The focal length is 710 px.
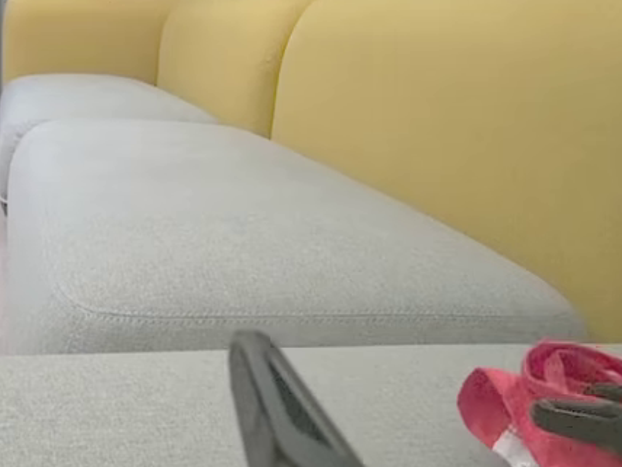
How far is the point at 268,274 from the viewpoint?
71.3 cm

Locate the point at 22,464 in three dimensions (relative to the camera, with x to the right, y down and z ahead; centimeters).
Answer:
(-12.7, 10.5, 29.7)

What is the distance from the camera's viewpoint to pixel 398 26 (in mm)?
1308

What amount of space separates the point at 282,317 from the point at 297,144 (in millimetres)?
974

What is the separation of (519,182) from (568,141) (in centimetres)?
8.3

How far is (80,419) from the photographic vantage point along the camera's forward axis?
347 millimetres

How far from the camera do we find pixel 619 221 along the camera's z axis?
861 millimetres

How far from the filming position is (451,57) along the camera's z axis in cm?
115.0

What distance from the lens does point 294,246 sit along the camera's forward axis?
2.546 feet

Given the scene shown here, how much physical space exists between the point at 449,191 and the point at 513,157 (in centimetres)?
12.4

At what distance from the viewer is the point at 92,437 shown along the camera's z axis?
1.095ft

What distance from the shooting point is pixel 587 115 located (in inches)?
35.82

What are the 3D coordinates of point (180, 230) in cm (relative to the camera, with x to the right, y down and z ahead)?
(-13.8, -0.4, 77.8)

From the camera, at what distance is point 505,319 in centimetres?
78.2

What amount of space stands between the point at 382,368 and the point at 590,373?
159mm

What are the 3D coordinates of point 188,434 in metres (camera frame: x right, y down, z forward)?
(-0.059, 0.101, 0.353)

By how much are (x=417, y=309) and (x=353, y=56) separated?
0.793 meters
